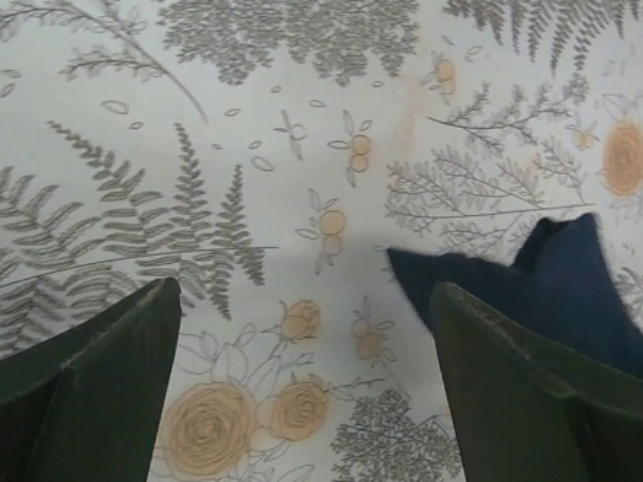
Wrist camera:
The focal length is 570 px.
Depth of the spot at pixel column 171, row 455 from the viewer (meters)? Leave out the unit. 0.220
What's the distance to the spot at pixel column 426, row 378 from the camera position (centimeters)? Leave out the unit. 28.3
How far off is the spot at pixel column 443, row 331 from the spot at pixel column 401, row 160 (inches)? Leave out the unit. 5.3
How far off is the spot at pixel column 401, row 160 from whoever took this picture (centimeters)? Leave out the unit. 26.2
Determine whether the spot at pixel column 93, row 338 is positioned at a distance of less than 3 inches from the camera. No.
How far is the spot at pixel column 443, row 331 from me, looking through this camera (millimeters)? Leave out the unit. 141
